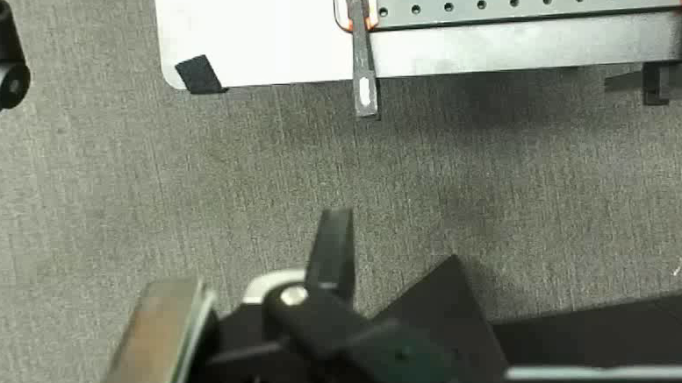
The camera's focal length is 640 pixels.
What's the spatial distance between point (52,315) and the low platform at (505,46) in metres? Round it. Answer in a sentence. The actual distance between point (52,315) and the low platform at (505,46) is close to 1.2 meters.
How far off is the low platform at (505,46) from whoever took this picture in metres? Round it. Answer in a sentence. The distance between the lens and the low platform at (505,46) is 0.5 meters.
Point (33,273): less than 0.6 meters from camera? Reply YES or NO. NO
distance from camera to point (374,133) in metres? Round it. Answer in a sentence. Along the camera's viewing axis, point (374,133) is 1.3 meters out.
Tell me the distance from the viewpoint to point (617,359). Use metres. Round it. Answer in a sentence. The camera sees point (617,359) at a depth of 1.0 meters.
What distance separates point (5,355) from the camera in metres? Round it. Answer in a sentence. From where the picture was taken, point (5,355) is about 1.4 meters away.
